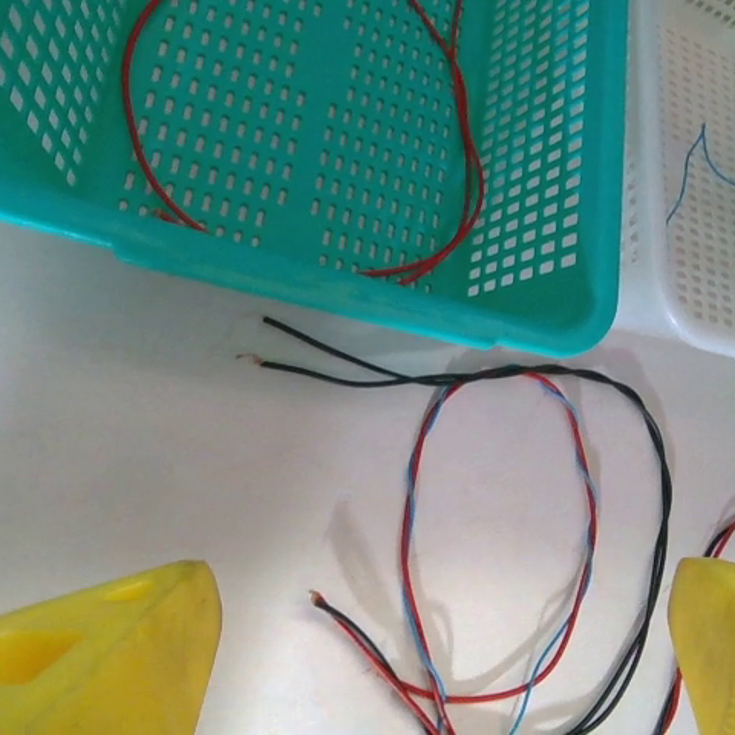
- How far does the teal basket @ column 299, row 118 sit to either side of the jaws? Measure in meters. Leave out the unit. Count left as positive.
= 0.078
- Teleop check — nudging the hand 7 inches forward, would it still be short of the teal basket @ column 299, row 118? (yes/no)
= yes
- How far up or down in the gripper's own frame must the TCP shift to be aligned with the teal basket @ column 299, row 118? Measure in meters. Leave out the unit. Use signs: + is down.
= -0.052
